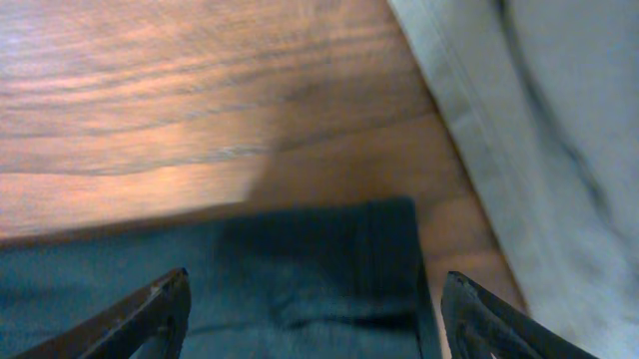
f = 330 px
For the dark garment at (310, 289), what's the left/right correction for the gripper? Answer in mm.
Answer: Left by 2mm
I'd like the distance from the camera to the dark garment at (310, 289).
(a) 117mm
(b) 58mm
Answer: a
